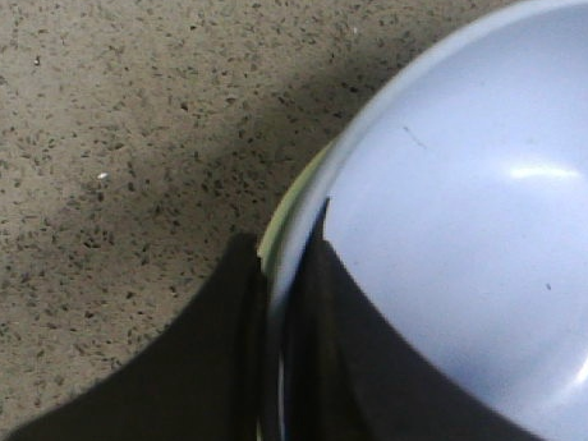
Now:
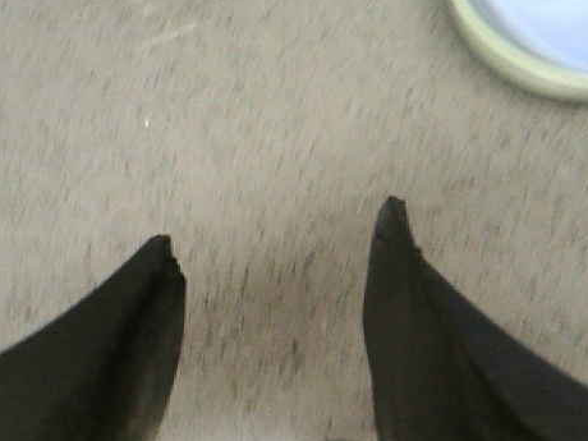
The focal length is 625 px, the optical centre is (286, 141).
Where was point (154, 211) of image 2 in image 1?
out of view
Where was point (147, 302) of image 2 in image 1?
on the gripper
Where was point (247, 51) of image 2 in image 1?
out of view
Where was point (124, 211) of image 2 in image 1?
out of view
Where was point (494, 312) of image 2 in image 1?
out of view
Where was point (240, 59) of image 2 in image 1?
out of view
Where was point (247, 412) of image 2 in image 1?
out of view
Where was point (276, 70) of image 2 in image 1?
out of view
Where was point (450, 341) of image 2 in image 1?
on the gripper
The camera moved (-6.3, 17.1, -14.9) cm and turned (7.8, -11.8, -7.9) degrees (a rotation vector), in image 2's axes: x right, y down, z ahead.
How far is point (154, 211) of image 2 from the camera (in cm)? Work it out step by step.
In image 1: out of view, so can't triangulate
Depth ≈ 31.3 cm
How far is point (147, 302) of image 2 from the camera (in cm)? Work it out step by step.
In image 1: it moves with the camera, so can't triangulate
Depth ≈ 9.3 cm
